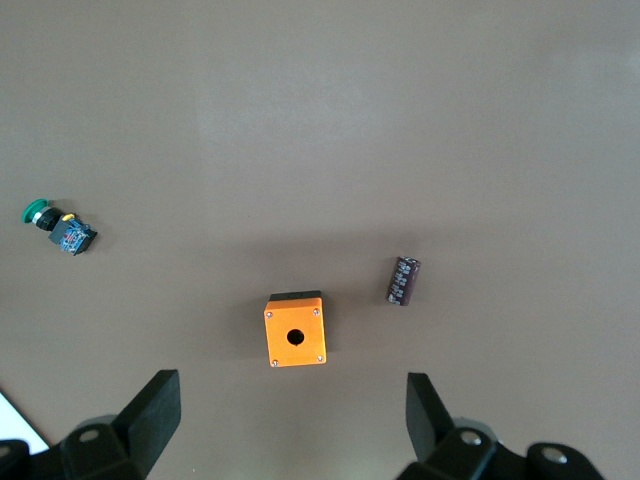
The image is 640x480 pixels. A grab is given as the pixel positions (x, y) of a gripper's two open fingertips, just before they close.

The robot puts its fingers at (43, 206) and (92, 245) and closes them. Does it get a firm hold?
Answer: No

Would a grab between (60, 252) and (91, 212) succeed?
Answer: Yes

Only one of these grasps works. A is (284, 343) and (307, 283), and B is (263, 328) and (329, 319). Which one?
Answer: B

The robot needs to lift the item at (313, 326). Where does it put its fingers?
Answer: [[263, 329], [330, 324]]

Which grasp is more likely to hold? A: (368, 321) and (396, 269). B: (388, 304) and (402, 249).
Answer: B

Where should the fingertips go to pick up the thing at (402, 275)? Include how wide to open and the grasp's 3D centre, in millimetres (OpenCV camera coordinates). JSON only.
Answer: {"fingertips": [[384, 274], [418, 283]], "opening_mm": 49, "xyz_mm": [109, 51, 531]}

